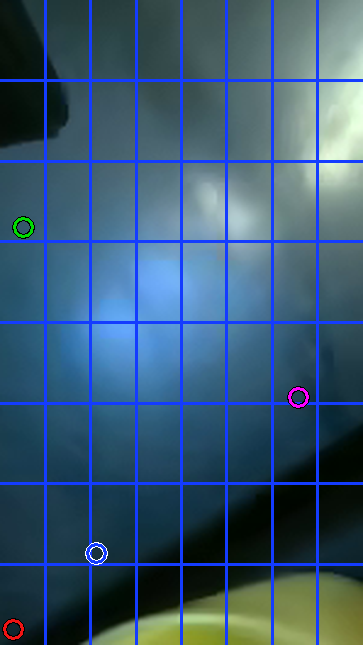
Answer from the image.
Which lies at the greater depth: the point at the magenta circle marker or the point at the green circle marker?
The point at the green circle marker.
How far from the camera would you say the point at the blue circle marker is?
Roughly 23.9 centimeters.
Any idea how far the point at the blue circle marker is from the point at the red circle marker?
Roughly 4.1 centimeters.
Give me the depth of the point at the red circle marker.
Roughly 24.8 centimeters.
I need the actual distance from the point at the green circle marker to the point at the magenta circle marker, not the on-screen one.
Roughly 10.0 centimeters.
